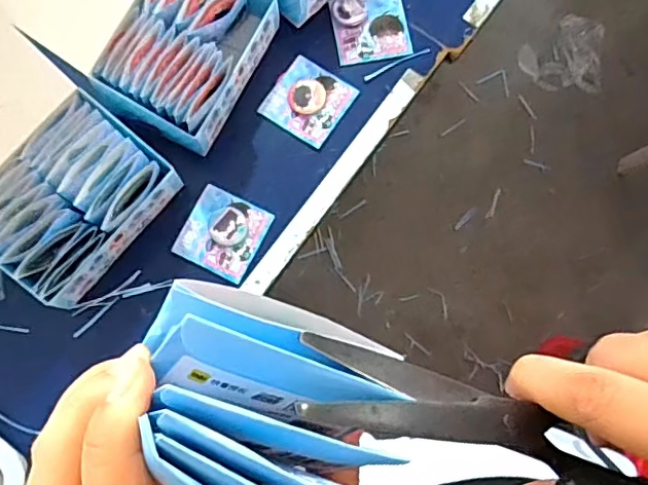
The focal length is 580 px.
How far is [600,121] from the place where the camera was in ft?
4.51

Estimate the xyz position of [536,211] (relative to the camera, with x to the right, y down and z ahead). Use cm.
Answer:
(47.8, -7.1, 133.5)

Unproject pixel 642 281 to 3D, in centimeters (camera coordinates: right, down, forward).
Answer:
(69.9, 8.5, 131.3)

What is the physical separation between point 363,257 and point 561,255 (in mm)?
435

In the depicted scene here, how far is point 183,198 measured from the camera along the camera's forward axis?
51.9 cm

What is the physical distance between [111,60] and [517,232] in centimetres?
104.2

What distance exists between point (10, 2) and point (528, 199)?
45.39 inches

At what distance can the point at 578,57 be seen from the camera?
139.0 centimetres

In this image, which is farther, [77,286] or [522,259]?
[522,259]

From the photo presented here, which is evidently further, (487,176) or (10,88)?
(487,176)

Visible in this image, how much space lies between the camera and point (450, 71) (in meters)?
1.38

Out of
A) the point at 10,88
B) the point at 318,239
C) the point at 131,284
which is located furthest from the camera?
the point at 318,239

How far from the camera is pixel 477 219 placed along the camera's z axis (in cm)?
131.1

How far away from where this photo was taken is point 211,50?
480 mm

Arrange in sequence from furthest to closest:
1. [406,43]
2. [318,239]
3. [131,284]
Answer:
[318,239] > [406,43] > [131,284]

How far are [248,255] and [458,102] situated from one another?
3.247 ft

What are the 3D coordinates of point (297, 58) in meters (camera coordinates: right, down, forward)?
(-0.025, -0.174, 0.551)

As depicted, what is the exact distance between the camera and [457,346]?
1.25 metres

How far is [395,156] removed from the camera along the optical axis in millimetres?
1329

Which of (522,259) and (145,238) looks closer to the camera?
(145,238)

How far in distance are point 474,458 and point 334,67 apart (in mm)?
360

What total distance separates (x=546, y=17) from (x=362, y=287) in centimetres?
80.3

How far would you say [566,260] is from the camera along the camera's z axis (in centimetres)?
130.6
